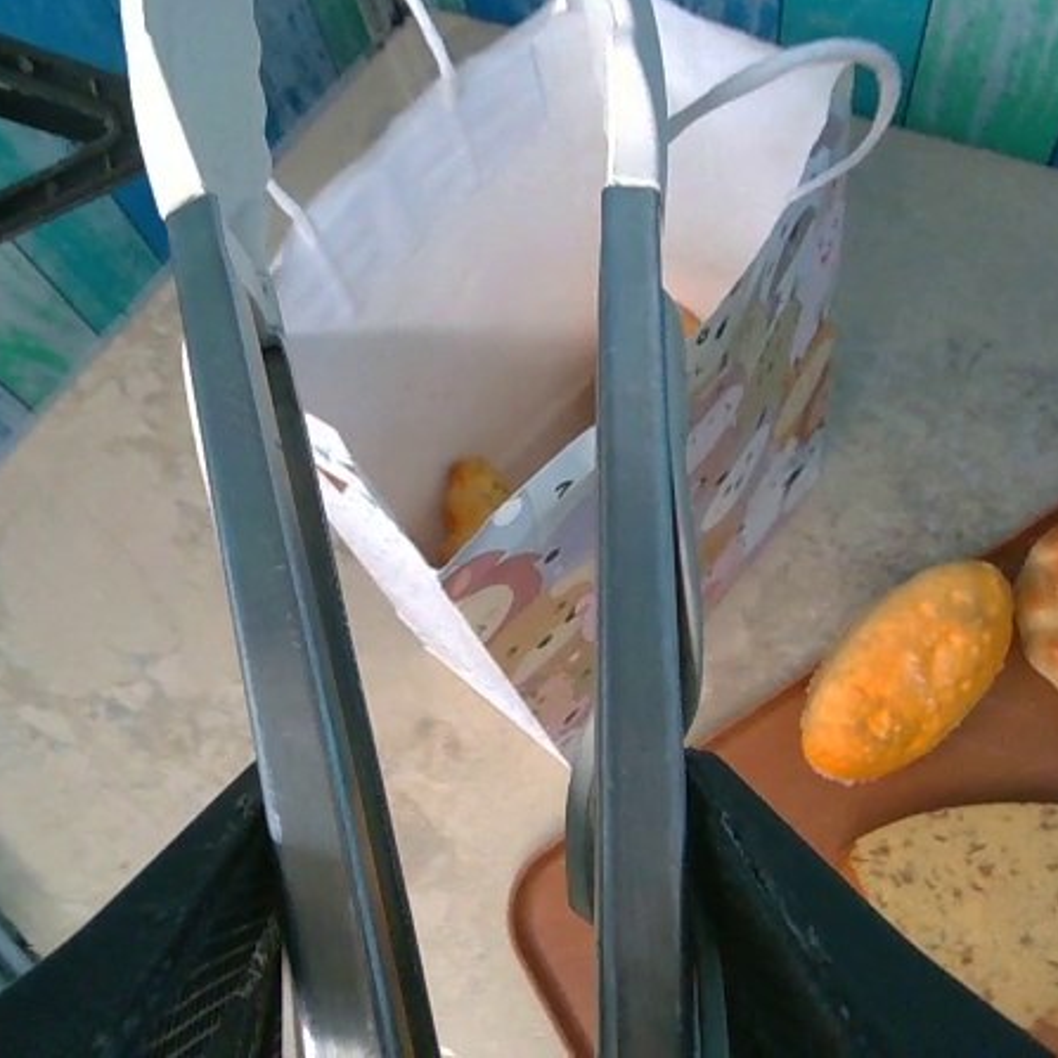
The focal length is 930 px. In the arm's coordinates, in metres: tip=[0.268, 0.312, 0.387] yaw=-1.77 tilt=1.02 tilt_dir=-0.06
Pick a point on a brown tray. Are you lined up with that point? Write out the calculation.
Brown tray: at (1026, 749)
Where the gripper would land if lowered vertically: (674, 967)
Gap right in the picture ~ 0.166 m
Gap up in the picture ~ 0.086 m
Picture right, in the arm's axes = (cos(yaw), sin(yaw)) = (cos(-1.77), sin(-1.77)) = (-0.198, -0.980)
Picture up, in the arm's axes = (-sin(yaw), cos(yaw)) = (0.980, -0.198)
Move = gap right * picture right + gap up * picture up = 0.166 * (-0.198, -0.980) + 0.086 * (0.980, -0.198) = (0.051, -0.180) m
New position = tip + move = (0.268, 0.312) + (0.051, -0.180) = (0.319, 0.132) m
Length of the move = sqrt(0.051**2 + (-0.180)**2) = 0.187 m
Lined up (within 0.02 m)? 0.187 >= 0.02, so no
